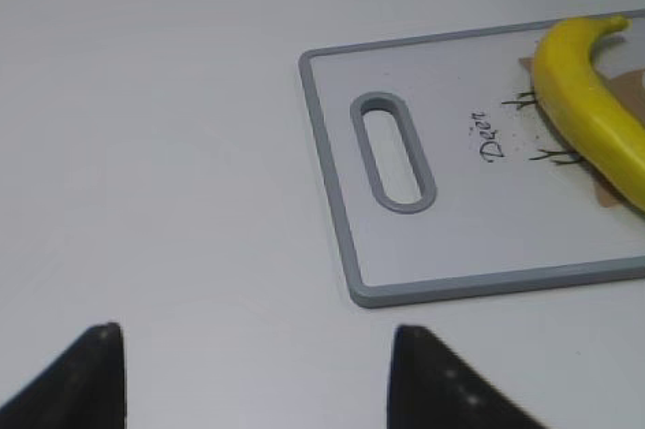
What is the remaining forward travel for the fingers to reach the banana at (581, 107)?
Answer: 31.4 centimeters
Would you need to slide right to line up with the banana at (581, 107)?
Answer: Yes
